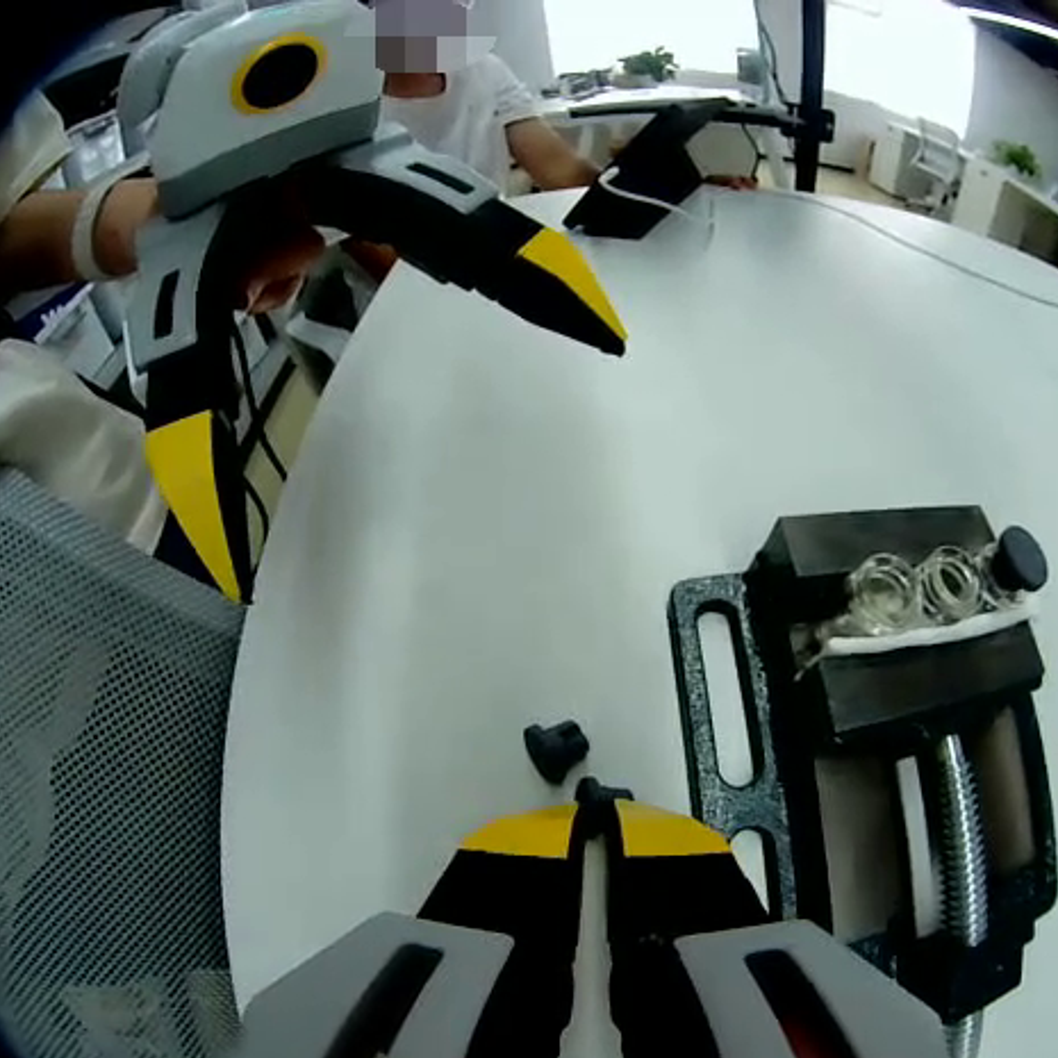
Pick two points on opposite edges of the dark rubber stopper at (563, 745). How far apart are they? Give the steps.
Actual span ≈ 1.7 cm
Endpoints: (532, 761), (583, 735)
Span in pixels = √((583 − 532)² + (761 − 735)²) = 57 px
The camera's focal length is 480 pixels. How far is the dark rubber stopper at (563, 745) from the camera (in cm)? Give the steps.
Depth = focal length × actual span ÷ span in pixels = 480 × 1.7 ÷ 57 = 14.3 cm
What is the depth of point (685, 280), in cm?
27.6
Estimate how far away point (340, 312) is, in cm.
71.5
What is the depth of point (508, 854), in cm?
7.8
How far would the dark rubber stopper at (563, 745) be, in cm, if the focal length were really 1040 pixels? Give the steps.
Depth = focal length × actual span ÷ span in pixels = 1040 × 1.7 ÷ 57 = 31.0 cm
